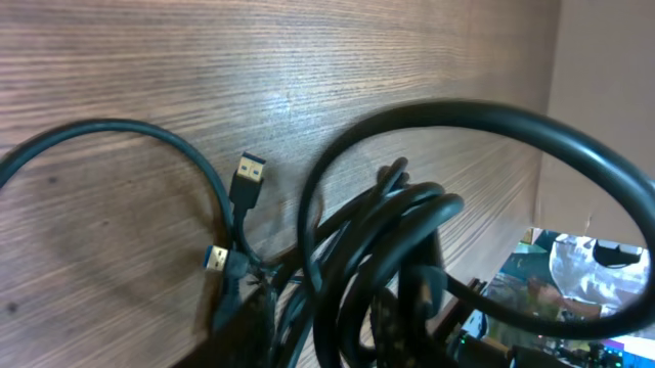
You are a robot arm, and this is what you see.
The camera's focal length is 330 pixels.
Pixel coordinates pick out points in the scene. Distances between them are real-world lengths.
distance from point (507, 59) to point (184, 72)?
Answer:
50cm
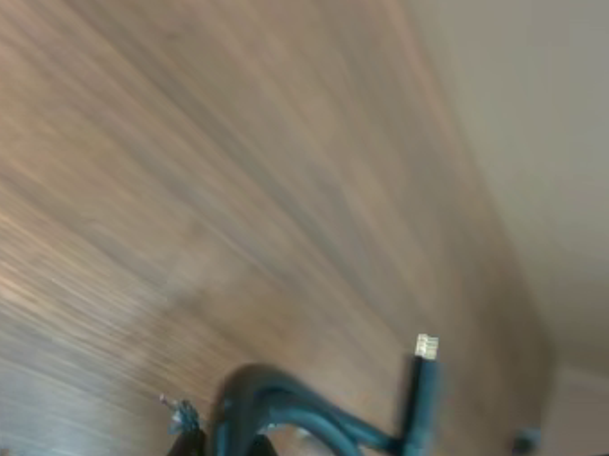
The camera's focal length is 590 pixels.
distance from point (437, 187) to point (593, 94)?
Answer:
16cm
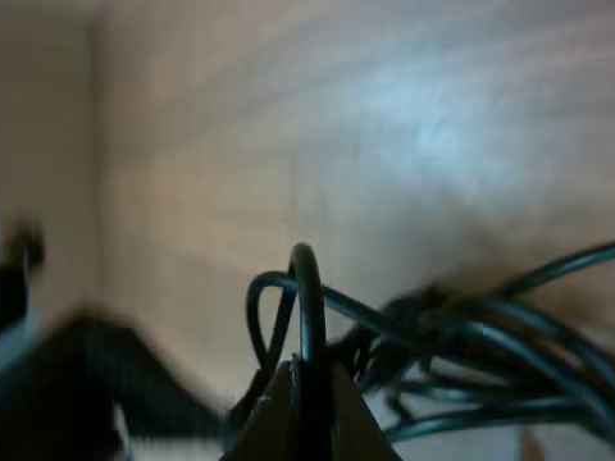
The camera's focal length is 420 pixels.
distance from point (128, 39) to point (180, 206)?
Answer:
30cm
